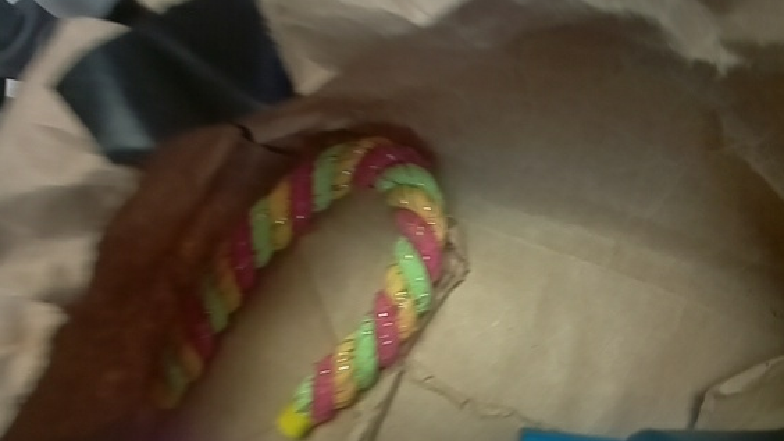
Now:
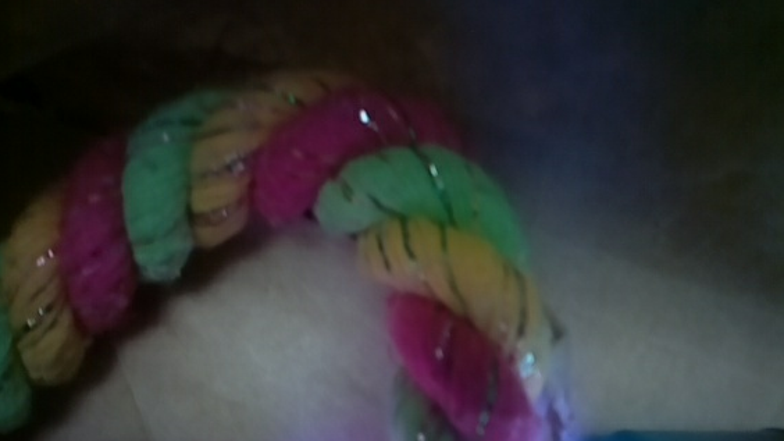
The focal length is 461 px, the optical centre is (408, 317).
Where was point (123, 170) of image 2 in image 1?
[310, 171]
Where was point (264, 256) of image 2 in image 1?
[354, 201]
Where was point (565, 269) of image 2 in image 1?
[466, 203]
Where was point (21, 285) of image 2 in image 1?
[275, 210]
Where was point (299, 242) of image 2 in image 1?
[366, 195]
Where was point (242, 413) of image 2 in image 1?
[346, 259]
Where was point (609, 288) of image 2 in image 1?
[484, 210]
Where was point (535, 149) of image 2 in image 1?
[452, 158]
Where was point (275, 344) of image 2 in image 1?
[358, 234]
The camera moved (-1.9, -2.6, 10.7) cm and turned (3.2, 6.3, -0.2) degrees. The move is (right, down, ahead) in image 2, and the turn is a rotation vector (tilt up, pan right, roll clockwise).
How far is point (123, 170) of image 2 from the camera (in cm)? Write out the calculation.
Same point in image 1: (310, 171)
Lens distortion: too large to triangulate
Estimated depth ~ 5.0 cm
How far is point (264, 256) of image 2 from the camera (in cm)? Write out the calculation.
Same point in image 1: (354, 201)
Lens distortion: small
With the camera's turn undone = (354, 201) rotated by (-3.2, -6.3, 0.2) degrees = (303, 226)
Shift in x = 303 - 264 = 39 px
Pixels from centre = 303 - 408 = -105 px
Depth = (focal length * move right - pixels from centre * move ahead) / shift = (461 * (-1.9) - (-105) * 10.7) / 39 = (-875.9 - (-1123.5)) / 39 = 247.6 / 39 = 6.3 cm
